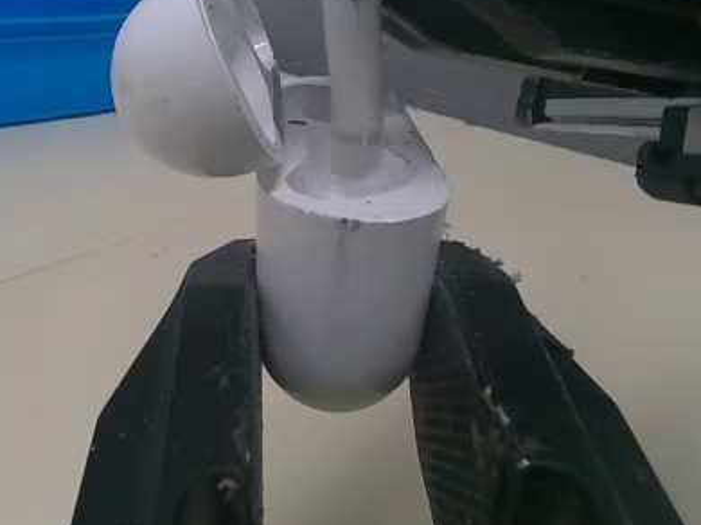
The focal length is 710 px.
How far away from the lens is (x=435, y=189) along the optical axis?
0.076m

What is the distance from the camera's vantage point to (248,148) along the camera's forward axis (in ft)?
0.225

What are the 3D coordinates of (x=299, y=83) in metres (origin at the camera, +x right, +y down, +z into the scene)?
(-0.006, -0.020, 0.077)

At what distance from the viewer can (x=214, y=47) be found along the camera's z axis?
2.47 inches

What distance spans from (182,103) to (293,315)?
0.084ft

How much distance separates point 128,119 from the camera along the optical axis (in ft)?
0.220

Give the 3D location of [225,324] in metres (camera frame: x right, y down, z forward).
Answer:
(-0.013, 0.006, 0.071)

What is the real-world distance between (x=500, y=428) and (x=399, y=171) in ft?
0.090

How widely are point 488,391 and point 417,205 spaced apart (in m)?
0.019

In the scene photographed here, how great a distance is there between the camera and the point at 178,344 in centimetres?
6.8

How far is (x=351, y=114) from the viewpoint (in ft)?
0.230

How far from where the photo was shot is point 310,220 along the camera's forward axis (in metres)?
0.070

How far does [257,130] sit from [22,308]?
0.262 m

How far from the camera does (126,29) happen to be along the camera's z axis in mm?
65

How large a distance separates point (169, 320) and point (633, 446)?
4.5cm

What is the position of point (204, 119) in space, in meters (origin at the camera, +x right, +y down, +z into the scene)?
(-0.014, -0.014, 0.065)

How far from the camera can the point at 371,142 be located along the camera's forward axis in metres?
0.072
